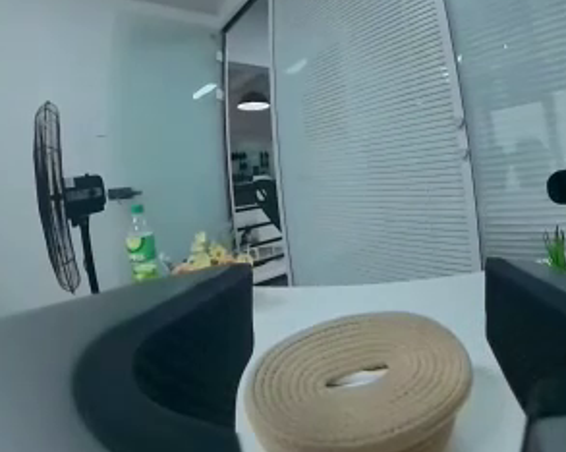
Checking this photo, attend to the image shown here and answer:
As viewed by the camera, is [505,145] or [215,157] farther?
[215,157]

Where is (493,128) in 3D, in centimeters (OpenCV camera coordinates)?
(58.1, -24.2, 64.3)

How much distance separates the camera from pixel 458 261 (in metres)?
0.852

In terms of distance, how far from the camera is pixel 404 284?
2.155 feet

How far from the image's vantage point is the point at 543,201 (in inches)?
23.02

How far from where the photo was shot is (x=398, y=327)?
1.121ft

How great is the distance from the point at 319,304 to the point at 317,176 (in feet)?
2.717

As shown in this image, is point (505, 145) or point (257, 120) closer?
point (505, 145)

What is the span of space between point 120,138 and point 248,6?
1337 millimetres

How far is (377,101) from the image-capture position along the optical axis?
979mm

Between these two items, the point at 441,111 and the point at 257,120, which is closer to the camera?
the point at 441,111

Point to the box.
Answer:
(358, 396)

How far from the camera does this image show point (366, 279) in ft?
4.133

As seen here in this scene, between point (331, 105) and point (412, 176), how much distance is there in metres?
0.522

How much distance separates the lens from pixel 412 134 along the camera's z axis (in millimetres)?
885

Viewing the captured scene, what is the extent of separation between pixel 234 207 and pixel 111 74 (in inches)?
54.13

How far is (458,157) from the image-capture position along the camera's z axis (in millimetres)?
751

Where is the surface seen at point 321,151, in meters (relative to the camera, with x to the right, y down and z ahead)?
(0.170, -0.337, 1.329)
